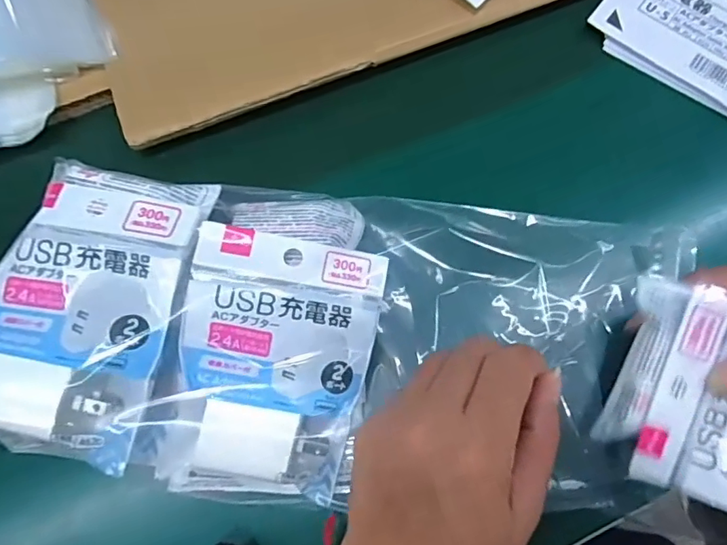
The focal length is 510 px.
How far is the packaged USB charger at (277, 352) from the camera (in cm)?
26.8
